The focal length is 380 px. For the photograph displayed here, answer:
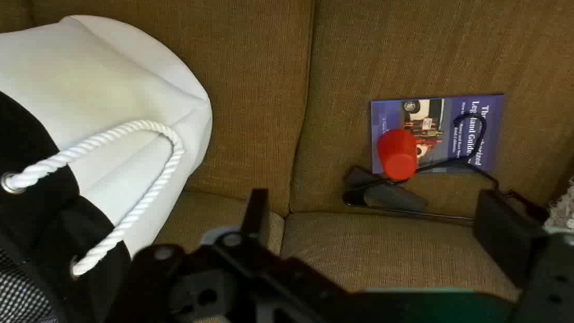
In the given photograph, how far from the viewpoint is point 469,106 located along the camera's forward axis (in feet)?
2.226

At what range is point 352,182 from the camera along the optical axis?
2.552ft

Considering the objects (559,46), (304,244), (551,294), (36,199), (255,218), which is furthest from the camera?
(304,244)

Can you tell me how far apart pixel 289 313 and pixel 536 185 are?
79.9cm

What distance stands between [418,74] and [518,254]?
59.5 cm

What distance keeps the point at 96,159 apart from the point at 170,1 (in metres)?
0.355

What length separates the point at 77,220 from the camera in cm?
43.9

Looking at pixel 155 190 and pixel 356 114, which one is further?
pixel 356 114

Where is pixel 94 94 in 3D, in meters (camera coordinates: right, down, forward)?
(-0.262, -0.091, 0.533)

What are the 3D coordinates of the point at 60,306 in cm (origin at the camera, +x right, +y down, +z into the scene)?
(-23.3, 14.9, 40.2)

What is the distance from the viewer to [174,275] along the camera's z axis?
0.329 ft

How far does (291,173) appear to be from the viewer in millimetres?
822

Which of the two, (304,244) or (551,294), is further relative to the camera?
(304,244)

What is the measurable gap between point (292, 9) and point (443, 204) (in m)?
0.480

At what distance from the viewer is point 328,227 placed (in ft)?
2.652

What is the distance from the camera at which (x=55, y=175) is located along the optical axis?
1.385 feet

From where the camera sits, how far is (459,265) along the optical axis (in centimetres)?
70.7
